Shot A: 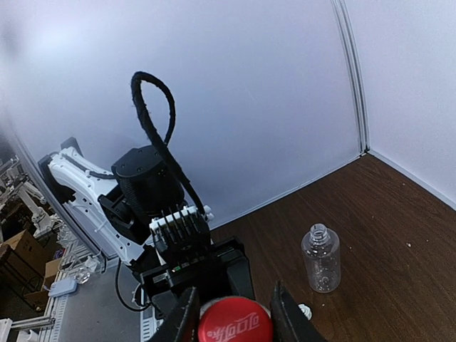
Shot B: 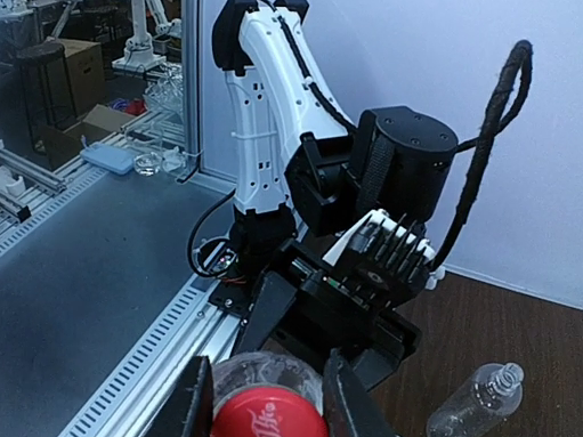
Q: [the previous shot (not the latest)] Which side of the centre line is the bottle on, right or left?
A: right
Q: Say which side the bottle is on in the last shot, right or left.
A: right
